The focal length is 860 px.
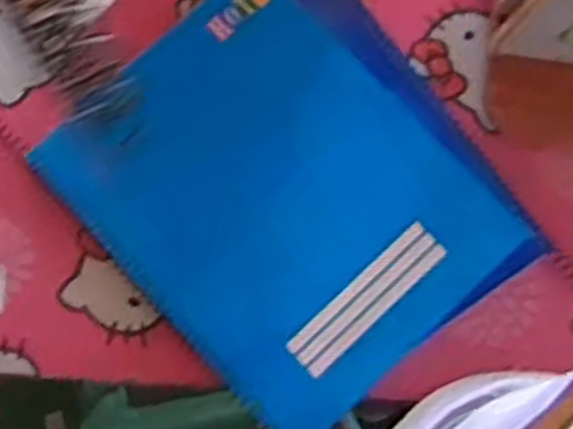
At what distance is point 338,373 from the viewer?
54.1 cm

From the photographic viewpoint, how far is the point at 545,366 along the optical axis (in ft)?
1.852

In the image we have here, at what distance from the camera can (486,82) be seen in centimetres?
58.5

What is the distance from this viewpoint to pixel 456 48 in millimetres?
584

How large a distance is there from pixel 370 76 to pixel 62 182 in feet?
0.688

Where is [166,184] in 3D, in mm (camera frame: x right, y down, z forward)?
(-77, -19, 551)

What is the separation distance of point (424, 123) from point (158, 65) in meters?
0.175

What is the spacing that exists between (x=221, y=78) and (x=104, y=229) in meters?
0.124

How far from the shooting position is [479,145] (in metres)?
0.575

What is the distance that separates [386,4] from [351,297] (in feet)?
0.644

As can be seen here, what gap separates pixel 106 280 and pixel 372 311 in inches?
6.53

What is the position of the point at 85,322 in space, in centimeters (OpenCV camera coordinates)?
(-12.7, 6.9, 54.1)

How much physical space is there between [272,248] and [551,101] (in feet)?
0.682

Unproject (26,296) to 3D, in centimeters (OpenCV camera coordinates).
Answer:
(-16.5, 5.2, 53.9)

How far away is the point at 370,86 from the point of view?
0.560 meters

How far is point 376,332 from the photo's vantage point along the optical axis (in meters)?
0.547

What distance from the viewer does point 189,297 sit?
540mm

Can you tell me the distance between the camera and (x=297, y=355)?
541mm
